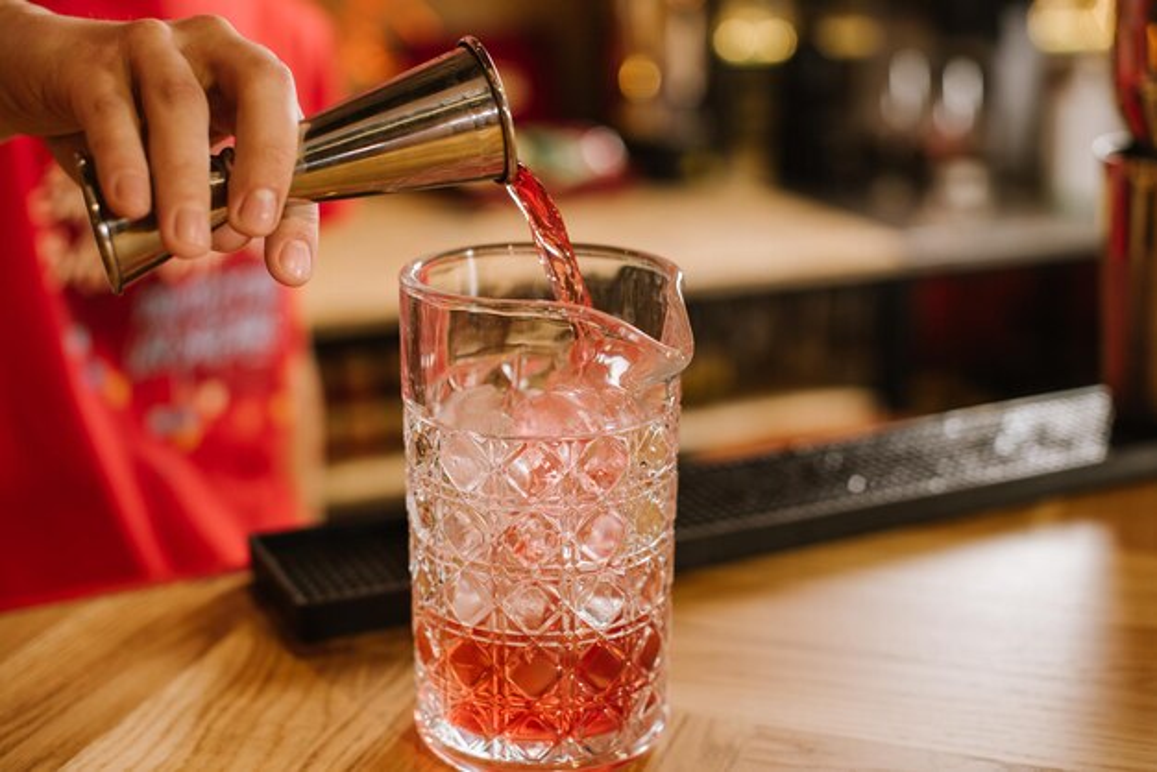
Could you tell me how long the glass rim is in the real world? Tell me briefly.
Approximately 3.5 inches.
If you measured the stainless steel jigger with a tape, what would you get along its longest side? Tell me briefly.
About 5.3 inches.
